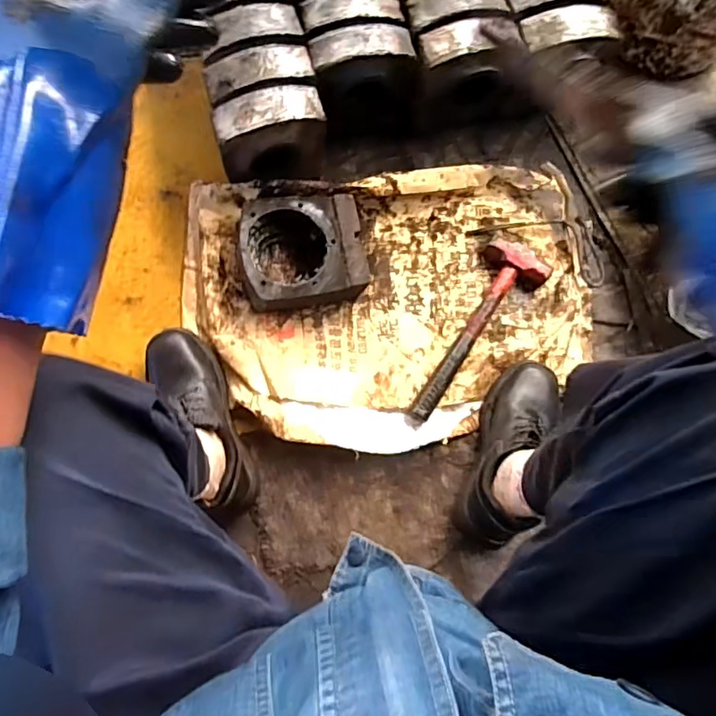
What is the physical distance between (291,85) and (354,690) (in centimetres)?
69.1

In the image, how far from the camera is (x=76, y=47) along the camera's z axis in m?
0.21

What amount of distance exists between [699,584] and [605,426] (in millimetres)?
128

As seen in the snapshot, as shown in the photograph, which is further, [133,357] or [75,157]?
[133,357]

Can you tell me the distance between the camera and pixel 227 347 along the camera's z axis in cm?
77.1

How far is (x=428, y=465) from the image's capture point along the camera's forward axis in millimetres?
813

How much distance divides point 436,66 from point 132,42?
64.5 centimetres

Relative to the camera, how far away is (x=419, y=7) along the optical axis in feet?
2.45

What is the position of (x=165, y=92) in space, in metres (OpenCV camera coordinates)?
(-0.327, -0.449, 0.832)

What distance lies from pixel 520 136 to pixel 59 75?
0.84 meters

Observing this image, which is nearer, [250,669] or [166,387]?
[250,669]

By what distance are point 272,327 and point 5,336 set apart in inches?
21.78

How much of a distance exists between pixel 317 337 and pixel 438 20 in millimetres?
505

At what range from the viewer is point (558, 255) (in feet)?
2.84

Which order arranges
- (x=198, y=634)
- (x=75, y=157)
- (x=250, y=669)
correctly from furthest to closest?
(x=198, y=634) → (x=250, y=669) → (x=75, y=157)

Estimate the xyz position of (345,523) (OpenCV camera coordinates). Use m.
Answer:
(-0.021, 0.221, 0.789)

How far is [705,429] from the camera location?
40.5cm

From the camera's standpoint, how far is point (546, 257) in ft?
2.85

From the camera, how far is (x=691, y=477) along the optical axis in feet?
1.35

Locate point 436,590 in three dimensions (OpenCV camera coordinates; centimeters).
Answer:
(5.8, 17.5, 45.4)

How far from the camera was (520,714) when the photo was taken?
0.23 meters

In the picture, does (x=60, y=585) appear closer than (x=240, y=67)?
Yes

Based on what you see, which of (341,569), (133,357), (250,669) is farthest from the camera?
(133,357)
